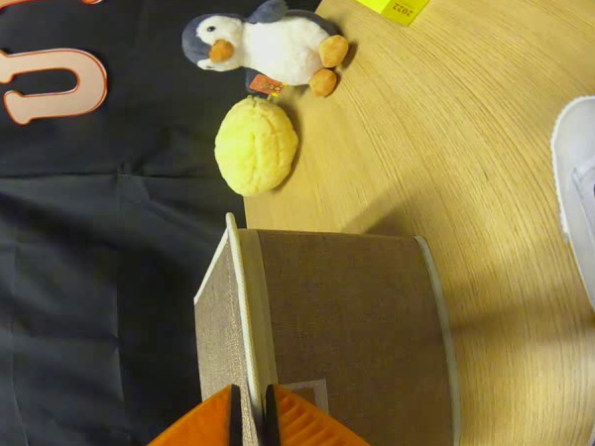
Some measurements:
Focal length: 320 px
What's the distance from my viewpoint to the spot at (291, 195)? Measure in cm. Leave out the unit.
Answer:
54.0
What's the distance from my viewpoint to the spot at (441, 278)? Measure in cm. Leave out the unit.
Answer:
25.9
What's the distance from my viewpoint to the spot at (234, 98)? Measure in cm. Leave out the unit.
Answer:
80.0
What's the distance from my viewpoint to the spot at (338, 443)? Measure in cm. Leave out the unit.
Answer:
8.0
